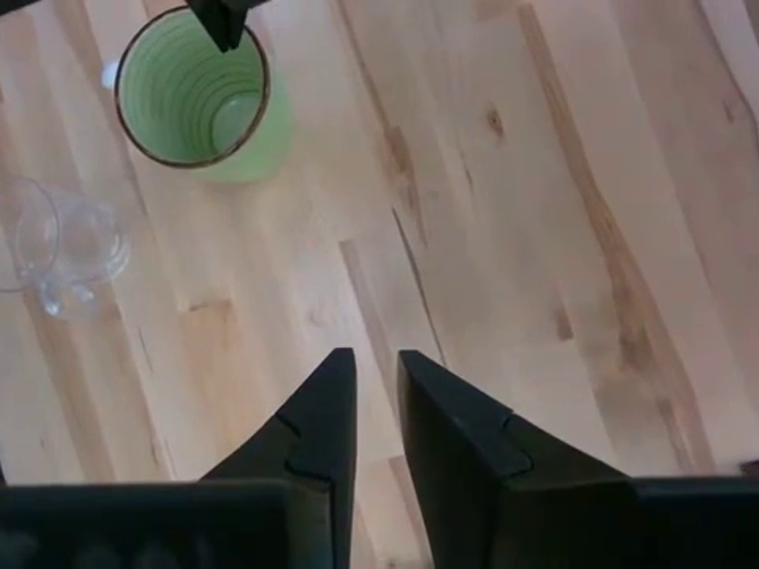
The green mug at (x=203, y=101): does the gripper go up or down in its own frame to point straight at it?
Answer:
up
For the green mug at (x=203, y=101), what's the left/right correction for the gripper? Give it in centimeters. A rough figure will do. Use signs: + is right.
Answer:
-10
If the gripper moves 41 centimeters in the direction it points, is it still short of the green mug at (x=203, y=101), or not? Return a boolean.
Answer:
False
